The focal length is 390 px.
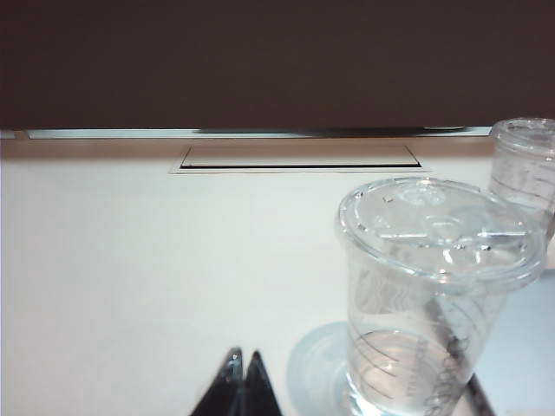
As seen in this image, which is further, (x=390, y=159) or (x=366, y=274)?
(x=390, y=159)

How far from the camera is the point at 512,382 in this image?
0.255 m

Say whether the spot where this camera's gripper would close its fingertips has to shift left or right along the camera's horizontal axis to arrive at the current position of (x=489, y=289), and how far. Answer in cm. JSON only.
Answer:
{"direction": "right", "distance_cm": 9.0}

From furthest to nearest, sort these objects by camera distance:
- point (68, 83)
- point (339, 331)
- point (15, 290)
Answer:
point (68, 83) → point (15, 290) → point (339, 331)

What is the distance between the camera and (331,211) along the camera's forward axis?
0.493 meters

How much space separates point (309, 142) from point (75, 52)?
0.409m

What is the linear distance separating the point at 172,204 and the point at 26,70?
1.274 feet

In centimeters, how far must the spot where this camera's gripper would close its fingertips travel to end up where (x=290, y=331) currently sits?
23.4

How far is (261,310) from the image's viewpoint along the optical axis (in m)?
0.340

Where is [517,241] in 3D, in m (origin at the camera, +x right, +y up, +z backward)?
(0.102, -0.014, -0.174)

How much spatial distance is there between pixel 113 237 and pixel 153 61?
0.340 meters

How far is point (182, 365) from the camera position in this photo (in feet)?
0.955

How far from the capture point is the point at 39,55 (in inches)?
25.11

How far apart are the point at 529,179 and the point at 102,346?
15.34 inches

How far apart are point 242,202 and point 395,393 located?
34.2cm

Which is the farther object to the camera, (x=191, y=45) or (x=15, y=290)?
(x=191, y=45)

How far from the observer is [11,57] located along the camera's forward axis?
0.640m

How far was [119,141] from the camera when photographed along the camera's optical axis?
2.315 feet

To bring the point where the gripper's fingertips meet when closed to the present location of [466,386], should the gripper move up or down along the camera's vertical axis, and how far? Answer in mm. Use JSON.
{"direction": "down", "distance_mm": 81}

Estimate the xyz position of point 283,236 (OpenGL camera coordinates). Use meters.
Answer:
(-0.002, -0.031, -0.444)

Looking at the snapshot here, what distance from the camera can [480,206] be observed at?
7.83 inches

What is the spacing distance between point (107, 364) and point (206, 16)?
51.4 centimetres

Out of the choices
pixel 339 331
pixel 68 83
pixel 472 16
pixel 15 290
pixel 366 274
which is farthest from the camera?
pixel 68 83

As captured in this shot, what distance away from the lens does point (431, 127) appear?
697mm

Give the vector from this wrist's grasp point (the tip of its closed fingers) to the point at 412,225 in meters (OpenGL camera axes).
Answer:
(0.069, 0.030, -0.090)

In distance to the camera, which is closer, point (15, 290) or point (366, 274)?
point (366, 274)

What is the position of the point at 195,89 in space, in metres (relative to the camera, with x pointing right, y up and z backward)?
(-0.150, 0.201, -0.665)
